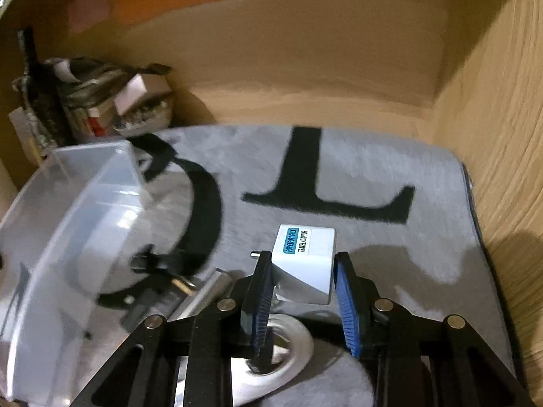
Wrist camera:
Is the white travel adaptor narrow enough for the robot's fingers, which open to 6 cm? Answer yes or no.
yes

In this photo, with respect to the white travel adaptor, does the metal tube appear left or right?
left

